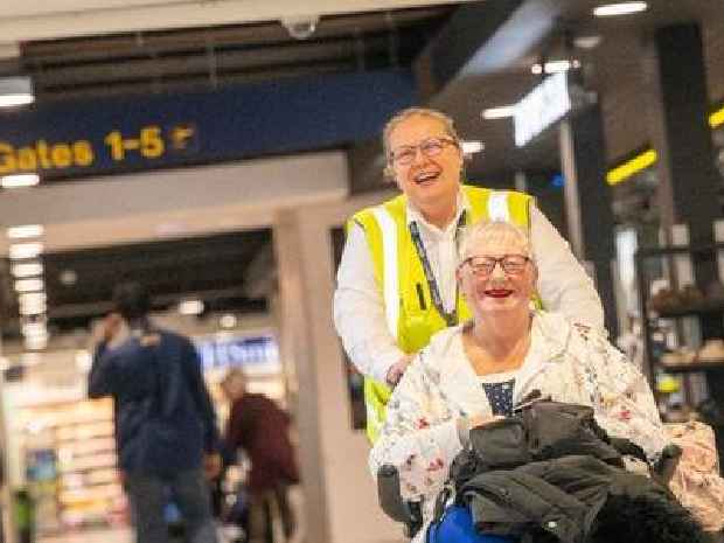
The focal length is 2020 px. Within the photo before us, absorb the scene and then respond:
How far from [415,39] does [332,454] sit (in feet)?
13.1

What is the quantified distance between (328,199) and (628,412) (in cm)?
1098

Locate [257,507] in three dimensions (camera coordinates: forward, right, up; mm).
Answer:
(16192, -838, -1892)

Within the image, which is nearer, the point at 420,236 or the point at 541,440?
the point at 541,440

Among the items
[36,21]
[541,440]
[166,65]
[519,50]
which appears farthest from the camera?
[166,65]

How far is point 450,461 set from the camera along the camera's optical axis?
4.08 meters

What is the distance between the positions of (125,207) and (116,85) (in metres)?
1.15

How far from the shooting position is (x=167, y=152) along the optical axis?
474 inches

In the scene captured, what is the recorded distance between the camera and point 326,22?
1284cm

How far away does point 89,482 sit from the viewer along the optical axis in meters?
41.9

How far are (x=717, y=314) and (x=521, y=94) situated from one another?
275 cm

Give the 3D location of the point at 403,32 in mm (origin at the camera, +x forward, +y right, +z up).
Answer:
(13788, 283, 1635)

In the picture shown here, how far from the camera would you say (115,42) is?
42.9 ft

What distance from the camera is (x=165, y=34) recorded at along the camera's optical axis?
13.0 metres

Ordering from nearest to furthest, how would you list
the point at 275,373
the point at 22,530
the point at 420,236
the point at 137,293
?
the point at 420,236, the point at 137,293, the point at 22,530, the point at 275,373

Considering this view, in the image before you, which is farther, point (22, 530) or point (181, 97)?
point (22, 530)

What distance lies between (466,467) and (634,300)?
12.6 metres

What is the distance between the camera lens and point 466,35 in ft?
38.3

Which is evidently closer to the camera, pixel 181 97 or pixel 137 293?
pixel 137 293

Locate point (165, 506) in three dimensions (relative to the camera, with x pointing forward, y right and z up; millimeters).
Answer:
(9950, -969, -1156)

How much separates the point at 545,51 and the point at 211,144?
2.06m

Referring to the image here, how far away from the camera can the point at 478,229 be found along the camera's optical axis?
14.1 ft

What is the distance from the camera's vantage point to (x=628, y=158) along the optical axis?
18.5 meters
